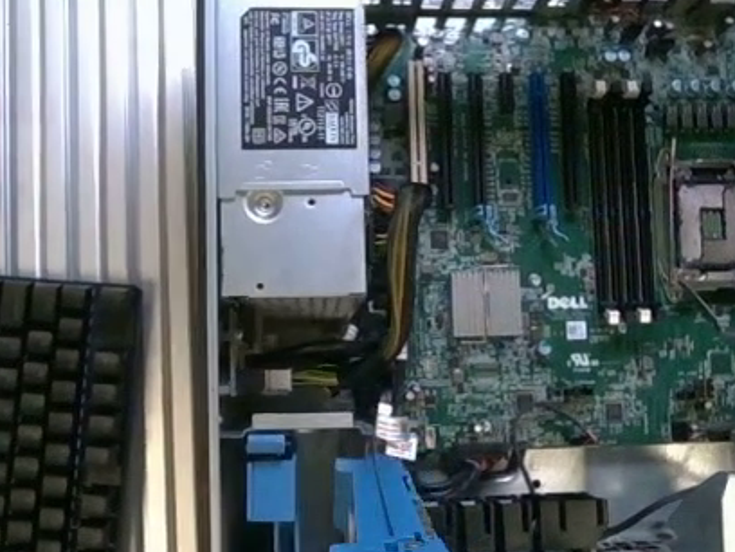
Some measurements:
Find the depth of the spot at pixel 617,300. Reply in plain English. Answer: Around 47.0 cm.
Find the depth of the spot at pixel 199,540. Reply in plain English. Answer: Around 44.4 cm.
Find the depth of the spot at pixel 402,524. Reply in plain English. Answer: Around 14.8 cm.
Find the depth of the spot at pixel 251,392. Reply in plain English. Answer: Around 33.1 cm.
